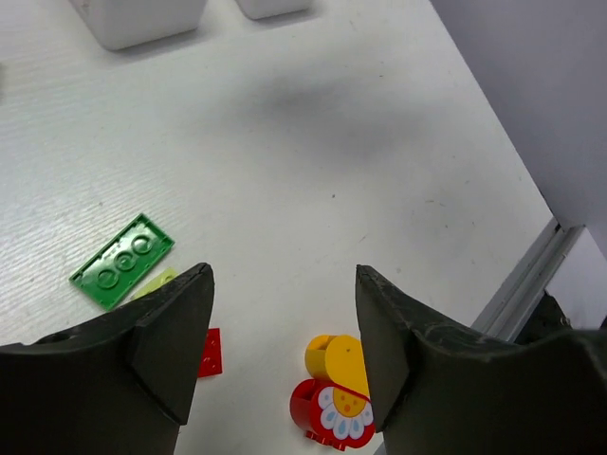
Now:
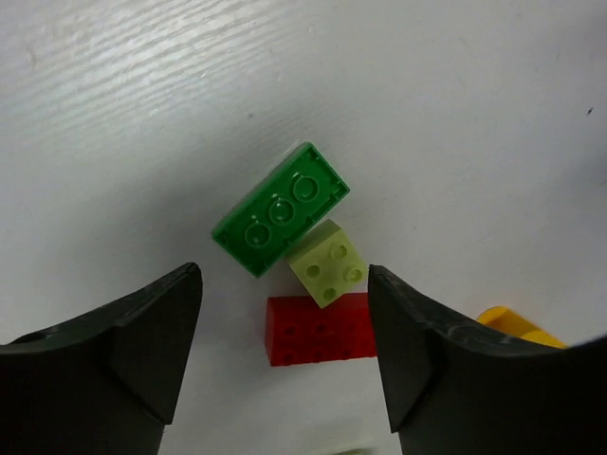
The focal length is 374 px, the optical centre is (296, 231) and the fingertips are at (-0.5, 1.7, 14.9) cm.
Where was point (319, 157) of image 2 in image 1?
[149, 221]
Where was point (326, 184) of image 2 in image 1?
[157, 240]
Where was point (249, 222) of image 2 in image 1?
[101, 268]
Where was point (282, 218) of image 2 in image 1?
[126, 266]
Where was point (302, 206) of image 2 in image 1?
[141, 256]
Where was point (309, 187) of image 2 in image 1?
[145, 243]
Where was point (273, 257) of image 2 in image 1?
[121, 295]
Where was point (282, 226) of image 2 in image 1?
[127, 271]
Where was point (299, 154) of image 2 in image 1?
[134, 221]
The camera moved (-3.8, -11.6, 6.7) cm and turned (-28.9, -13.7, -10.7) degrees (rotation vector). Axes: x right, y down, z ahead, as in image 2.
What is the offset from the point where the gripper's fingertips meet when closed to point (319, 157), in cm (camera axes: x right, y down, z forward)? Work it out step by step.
In image 1: (149, 221)
Lens distortion: small
With the camera's turn undone = (149, 221) rotated by (28.9, 13.7, 10.7) degrees = (254, -4)
Parallax in y = -4 − 157 = -161 px
Pixels from centre = -4 − 231 = -235 px
Depth = (focal length × move down − pixels from centre × move ahead) ÷ parallax = (374 × (-11.6) − (-235) × 6.7) ÷ (-161) = (-4338.4 − (-1574.5)) ÷ (-161) = -2763.9 ÷ (-161) = 17.2 cm
Right of the camera = (x − centre x) × depth ÷ focal length = (319 − 296) × 17.2 ÷ 374 = 1.1 cm
Down from the camera = (y − centre y) × depth ÷ focal length = (157 − 231) × 17.2 ÷ 374 = -3.4 cm
From the fingertips = (right, down, depth) − fingertips = (1.1, -3.4, 17.2) − (-0.5, 1.7, 14.9) = (1.6, -5.1, 2.3) cm
Is that point where the fingertips would close? no
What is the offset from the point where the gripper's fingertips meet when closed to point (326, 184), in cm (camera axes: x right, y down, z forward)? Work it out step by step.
In image 1: (157, 240)
Lens distortion: small
With the camera's turn undone = (157, 240) rotated by (28.9, 13.7, 10.7) degrees = (261, 21)
Parallax in y = 21 − 184 = -163 px
Pixels from centre = 21 − 231 = -210 px
Depth = (focal length × move down − pixels from centre × move ahead) ÷ parallax = (374 × (-11.6) − (-210) × 6.7) ÷ (-163) = (-4338.4 − (-1407)) ÷ (-163) = -2931.4 ÷ (-163) = 18.0 cm
Right of the camera = (x − centre x) × depth ÷ focal length = (326 − 296) × 18.0 ÷ 374 = 1.4 cm
Down from the camera = (y − centre y) × depth ÷ focal length = (184 − 231) × 18.0 ÷ 374 = -2.3 cm
From the fingertips = (right, down, depth) − fingertips = (1.4, -2.3, 18.0) − (-0.5, 1.7, 14.9) = (1.9, -4.0, 3.1) cm
Is that point where the fingertips would close? no
